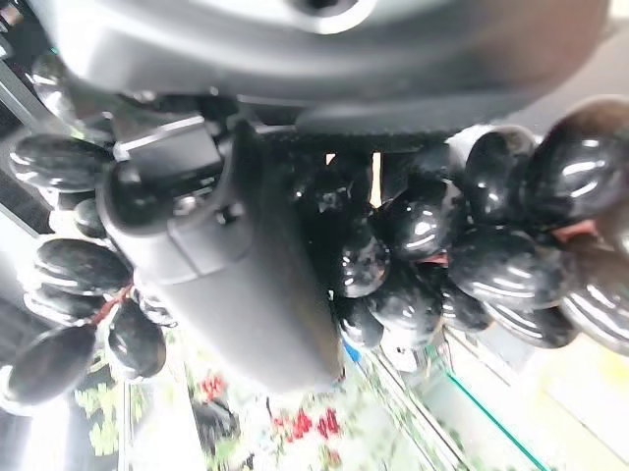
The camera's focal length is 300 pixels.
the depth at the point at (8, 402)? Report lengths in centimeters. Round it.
9 cm
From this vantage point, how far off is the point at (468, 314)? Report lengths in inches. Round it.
4 in
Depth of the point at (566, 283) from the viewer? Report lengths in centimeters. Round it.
7 cm
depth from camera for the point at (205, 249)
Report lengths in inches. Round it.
2 in
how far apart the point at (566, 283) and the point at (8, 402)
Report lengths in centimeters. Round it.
16 cm
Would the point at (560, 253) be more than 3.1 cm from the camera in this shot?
yep
